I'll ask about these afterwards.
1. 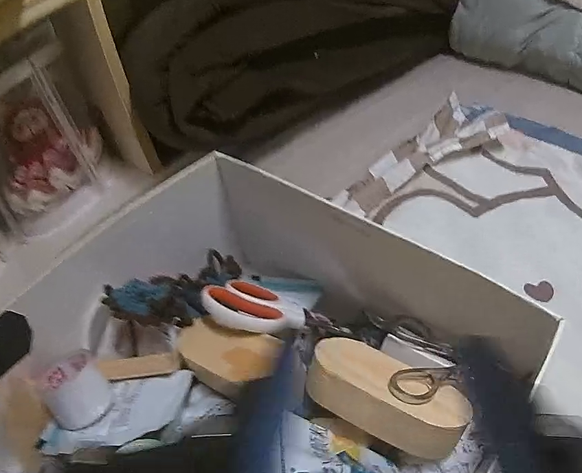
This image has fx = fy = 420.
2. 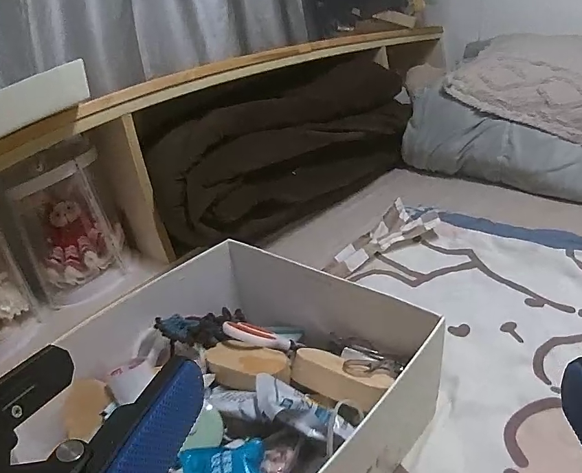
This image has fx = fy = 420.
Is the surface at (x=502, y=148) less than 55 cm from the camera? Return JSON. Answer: {"value": false}
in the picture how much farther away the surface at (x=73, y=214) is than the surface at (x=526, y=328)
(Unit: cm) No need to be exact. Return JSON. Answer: {"value_cm": 25}
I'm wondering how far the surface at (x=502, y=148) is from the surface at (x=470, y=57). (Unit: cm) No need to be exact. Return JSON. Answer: {"value_cm": 55}
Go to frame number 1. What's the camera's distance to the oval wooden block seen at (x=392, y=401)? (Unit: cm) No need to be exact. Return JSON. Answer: {"value_cm": 19}
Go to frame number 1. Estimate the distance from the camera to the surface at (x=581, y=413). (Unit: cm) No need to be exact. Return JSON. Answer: {"value_cm": 21}
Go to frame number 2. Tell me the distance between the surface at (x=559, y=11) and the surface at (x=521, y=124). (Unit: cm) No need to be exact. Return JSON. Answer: {"value_cm": 51}
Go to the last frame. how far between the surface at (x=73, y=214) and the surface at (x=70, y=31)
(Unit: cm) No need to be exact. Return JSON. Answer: {"value_cm": 41}
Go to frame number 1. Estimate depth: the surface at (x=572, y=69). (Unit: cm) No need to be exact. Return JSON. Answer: {"value_cm": 52}
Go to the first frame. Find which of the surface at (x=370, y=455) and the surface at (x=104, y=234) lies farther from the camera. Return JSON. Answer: {"value": "surface at (x=104, y=234)"}
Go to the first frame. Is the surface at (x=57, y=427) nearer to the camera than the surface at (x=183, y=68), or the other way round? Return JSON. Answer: {"value": "surface at (x=57, y=427)"}
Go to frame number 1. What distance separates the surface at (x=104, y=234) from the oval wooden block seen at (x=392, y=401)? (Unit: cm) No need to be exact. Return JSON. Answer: {"value_cm": 21}
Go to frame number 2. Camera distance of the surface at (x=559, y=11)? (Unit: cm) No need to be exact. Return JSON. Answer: {"value_cm": 88}
